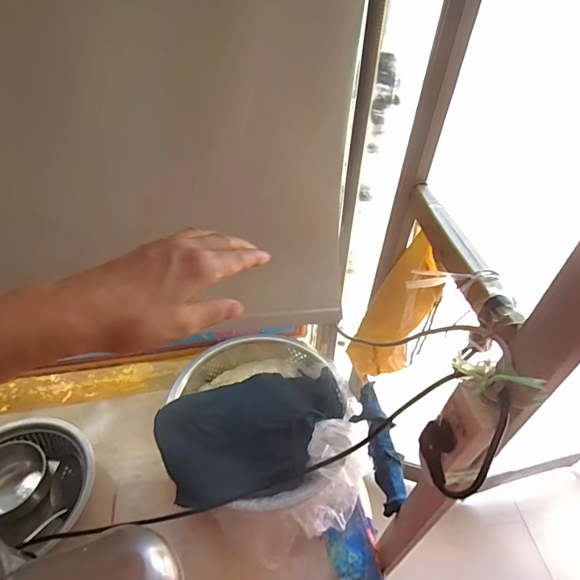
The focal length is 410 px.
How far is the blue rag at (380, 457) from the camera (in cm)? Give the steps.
Edges: (367, 382), (398, 512)
True size ~ 25.9 cm
Size in pixels = sqrt((398 - 367)**2 + (512 - 382)**2) = 134 px
Depth = focal length * true size / size in pixels = 410 * 25.9 / 134 = 79.2 cm
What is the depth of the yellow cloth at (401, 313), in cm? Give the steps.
Edges: (432, 248), (361, 379)
True size ~ 26.3 cm
Size in pixels = sqrt((432 - 361)**2 + (379 - 248)**2) = 149 px
Depth = focal length * true size / size in pixels = 410 * 26.3 / 149 = 72.4 cm
